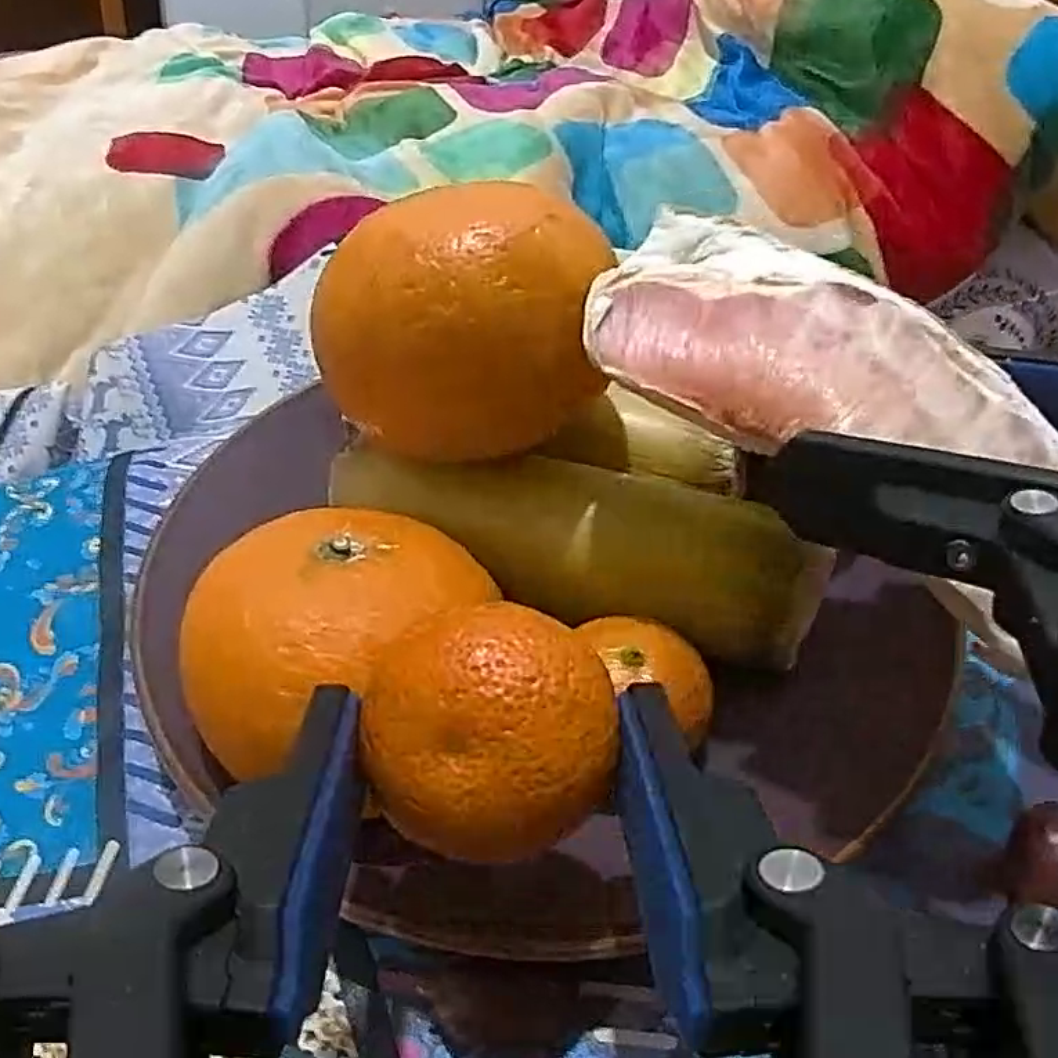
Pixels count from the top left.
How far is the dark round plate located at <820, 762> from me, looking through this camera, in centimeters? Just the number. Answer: 15.7
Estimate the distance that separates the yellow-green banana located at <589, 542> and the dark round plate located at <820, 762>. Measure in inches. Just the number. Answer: 2.6
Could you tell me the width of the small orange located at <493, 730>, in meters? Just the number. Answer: 0.033
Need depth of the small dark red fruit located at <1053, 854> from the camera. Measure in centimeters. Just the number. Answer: 13.3
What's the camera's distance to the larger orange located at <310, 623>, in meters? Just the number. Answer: 0.137
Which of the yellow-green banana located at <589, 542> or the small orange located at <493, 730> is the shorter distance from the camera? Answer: small orange
